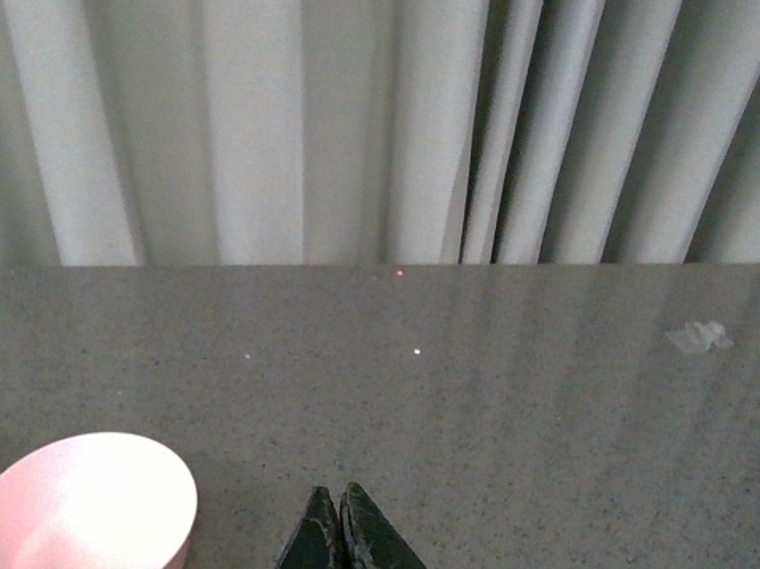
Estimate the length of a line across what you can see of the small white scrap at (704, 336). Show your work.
Real span ≈ 5.5 cm
Edges: (666, 336), (727, 336)
Span in the image = 727 - 666 = 61 px
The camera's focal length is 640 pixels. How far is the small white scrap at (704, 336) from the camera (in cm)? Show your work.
Distance = focal length × real span / span in the image = 640 × 5.5 / 61 = 57.7 cm
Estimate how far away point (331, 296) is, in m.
0.640
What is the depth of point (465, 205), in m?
0.640
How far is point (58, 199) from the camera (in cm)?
65.7
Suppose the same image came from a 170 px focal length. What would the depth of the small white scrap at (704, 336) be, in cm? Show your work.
Distance = focal length × real span / span in the image = 170 × 5.5 / 61 = 15.3 cm
